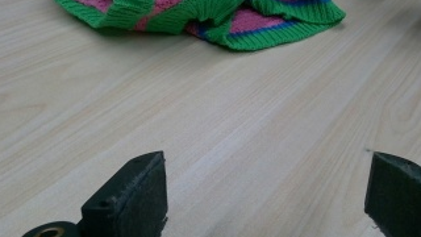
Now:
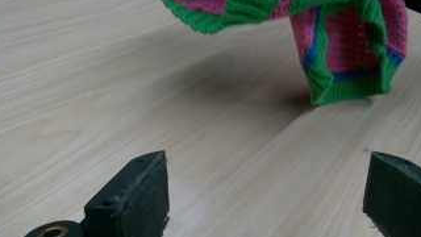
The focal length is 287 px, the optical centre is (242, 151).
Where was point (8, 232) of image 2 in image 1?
out of view
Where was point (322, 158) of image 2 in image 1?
[314, 128]
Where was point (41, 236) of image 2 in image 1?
on the gripper
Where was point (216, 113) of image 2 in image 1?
[197, 82]
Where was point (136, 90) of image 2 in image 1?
[108, 58]
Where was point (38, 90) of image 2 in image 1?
out of view
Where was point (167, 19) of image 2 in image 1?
out of view
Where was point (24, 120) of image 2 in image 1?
out of view
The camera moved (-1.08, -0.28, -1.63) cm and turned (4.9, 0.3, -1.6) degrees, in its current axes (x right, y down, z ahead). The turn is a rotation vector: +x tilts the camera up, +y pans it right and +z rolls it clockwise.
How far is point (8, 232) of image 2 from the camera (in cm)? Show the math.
Same point in image 1: out of view, so can't triangulate
Depth by eye ≈ 13.5 cm
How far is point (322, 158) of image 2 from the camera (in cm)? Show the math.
Same point in image 1: (314, 128)
Lens distortion: small
Corrected for the turn = (314, 128) rotated by (-4.9, -0.3, 1.6) degrees = (312, 155)
Disparity in x = 312 − 322 = -10 px
Pixels from centre = 312 − 242 = 70 px
Depth = (focal length × move right − pixels from centre × move ahead) / disparity = (287 × (-1.08) − 70 × (-1.63)) / (-10) = (-309.96 − (-114.1)) / (-10) = -195.86 / (-10) = 19.6 cm
